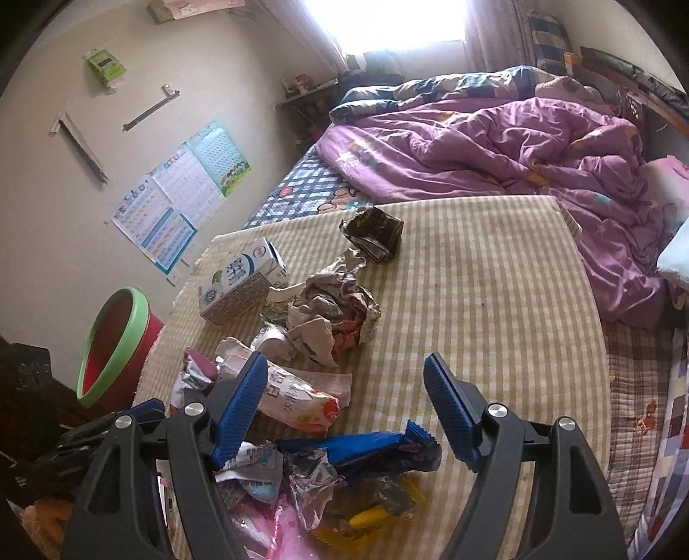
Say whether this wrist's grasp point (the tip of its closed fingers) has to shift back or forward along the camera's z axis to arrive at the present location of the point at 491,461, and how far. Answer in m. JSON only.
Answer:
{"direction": "back", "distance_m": 0.078}

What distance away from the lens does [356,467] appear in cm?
13.9

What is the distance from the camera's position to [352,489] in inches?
5.85

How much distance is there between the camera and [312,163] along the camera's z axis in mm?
1318

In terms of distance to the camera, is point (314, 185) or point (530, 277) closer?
point (530, 277)

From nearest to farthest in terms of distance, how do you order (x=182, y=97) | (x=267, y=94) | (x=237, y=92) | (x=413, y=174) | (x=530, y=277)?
(x=530, y=277) < (x=413, y=174) < (x=182, y=97) < (x=237, y=92) < (x=267, y=94)

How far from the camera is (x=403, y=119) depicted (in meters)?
1.17

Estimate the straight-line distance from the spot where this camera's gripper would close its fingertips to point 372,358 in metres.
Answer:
0.08

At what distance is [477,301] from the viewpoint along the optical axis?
0.20 meters

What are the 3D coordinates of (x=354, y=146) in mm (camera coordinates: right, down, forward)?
(43, -710, 1173)

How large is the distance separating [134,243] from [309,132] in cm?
211.3

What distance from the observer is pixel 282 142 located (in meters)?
2.34

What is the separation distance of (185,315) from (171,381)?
0.11 metres

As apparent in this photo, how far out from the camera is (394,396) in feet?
0.60

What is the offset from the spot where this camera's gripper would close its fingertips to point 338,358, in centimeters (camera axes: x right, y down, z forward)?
(-0.7, 2.1, 9.0)

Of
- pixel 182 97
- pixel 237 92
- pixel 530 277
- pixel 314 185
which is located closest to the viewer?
pixel 530 277

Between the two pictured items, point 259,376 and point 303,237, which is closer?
point 259,376

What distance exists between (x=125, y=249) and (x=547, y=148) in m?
2.08

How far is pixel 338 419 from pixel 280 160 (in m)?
2.65

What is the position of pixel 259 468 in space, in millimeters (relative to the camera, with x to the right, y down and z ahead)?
(-58, 120, 142)

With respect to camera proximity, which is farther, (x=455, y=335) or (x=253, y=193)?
(x=253, y=193)

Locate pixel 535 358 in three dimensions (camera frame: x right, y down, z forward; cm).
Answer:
(14.1, 5.0, 15.5)

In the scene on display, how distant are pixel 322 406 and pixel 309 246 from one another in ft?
0.70

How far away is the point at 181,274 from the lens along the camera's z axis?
156.4 centimetres

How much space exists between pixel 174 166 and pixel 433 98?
1.70 meters

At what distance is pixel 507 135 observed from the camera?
27.36 inches

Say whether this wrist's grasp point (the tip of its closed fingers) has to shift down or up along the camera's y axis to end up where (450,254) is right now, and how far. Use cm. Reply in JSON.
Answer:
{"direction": "up", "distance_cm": 7.1}
